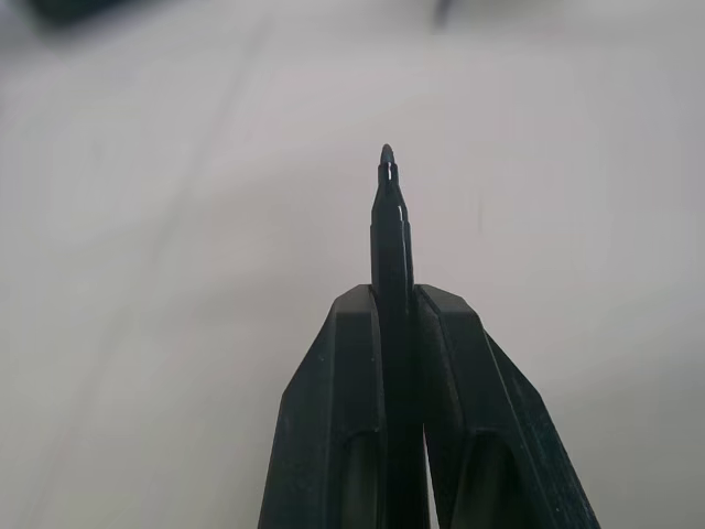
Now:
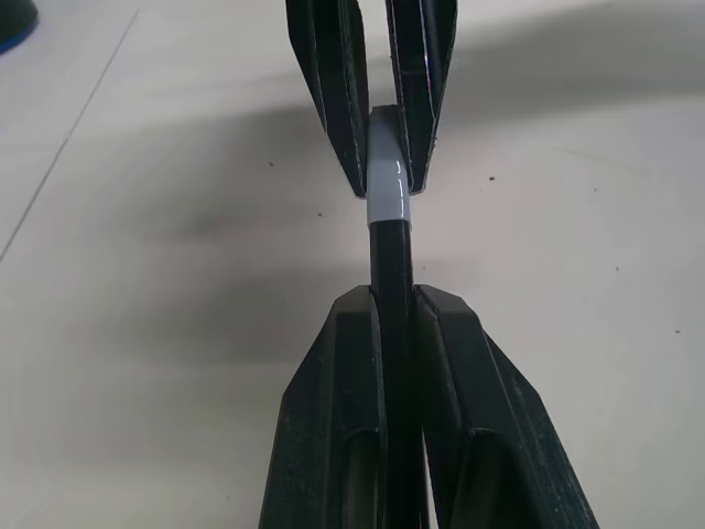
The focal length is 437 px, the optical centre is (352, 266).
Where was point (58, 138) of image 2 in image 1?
[245, 46]
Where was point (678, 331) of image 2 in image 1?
out of view
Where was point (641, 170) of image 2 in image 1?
out of view
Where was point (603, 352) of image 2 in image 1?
[681, 172]
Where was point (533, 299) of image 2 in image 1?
[629, 140]
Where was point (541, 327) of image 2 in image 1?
[633, 157]
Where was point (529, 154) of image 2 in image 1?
[637, 48]
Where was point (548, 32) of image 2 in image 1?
out of view
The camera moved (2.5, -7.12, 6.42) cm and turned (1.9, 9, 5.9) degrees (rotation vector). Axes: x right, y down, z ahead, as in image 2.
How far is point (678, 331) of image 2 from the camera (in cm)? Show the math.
Match in image 1: out of view, so can't triangulate
Depth by eye ≈ 13.2 cm
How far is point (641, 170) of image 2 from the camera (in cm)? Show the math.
Match in image 1: out of view, so can't triangulate
Depth by eye ≈ 16.8 cm
